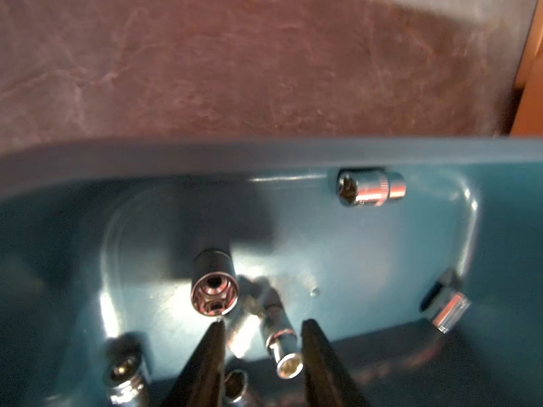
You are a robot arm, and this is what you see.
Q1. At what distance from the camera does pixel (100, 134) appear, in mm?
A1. Approx. 87 mm.

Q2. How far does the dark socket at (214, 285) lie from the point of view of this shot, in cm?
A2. Approx. 9 cm.

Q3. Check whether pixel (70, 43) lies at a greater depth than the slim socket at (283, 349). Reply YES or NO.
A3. NO.

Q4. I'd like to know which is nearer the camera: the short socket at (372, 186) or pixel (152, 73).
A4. Pixel (152, 73).

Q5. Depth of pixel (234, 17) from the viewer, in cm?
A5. Approx. 9 cm.

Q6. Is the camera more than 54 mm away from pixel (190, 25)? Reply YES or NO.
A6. YES.

